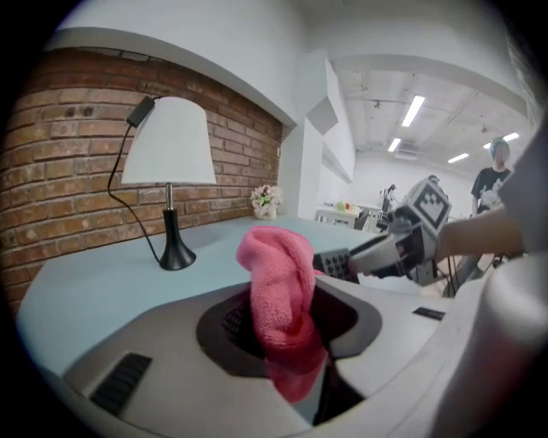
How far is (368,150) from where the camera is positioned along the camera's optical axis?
12.977 ft

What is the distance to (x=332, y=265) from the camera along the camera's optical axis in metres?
0.168

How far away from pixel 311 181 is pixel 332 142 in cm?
92.6

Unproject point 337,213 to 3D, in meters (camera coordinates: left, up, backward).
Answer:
(-0.525, 0.023, -1.128)

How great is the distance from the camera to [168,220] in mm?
235

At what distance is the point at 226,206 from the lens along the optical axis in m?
0.633

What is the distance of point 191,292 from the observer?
192mm

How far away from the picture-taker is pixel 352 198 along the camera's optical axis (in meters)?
4.545

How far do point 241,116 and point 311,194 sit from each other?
0.754 meters

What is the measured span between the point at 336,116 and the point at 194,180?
1.195m

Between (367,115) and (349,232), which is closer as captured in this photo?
(349,232)

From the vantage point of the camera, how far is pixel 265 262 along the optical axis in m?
0.067

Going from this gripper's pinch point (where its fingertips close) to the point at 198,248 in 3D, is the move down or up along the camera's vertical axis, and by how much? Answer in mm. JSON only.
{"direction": "down", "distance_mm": 44}

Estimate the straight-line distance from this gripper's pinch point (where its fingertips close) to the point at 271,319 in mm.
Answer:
55

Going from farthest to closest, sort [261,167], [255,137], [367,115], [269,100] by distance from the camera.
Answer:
[367,115], [261,167], [255,137], [269,100]

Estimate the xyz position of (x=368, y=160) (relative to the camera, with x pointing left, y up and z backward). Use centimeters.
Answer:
(-325.5, 206.0, -402.7)

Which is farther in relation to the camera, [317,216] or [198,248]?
[317,216]

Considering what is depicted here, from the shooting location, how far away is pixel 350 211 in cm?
122.3

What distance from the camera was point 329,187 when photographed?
7.182 feet

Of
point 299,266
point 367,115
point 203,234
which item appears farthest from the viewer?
point 367,115

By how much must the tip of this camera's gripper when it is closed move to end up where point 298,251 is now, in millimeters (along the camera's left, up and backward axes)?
(-2, 33, 39)

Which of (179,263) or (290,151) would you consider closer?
(179,263)

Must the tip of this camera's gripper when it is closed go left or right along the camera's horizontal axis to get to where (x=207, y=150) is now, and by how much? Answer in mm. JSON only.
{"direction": "left", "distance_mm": 166}

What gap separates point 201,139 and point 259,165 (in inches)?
22.64

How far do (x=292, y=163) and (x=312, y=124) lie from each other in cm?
38.6

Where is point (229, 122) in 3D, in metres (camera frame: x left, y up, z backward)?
(0.252, 0.458, -0.528)

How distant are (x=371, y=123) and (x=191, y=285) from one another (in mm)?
4542
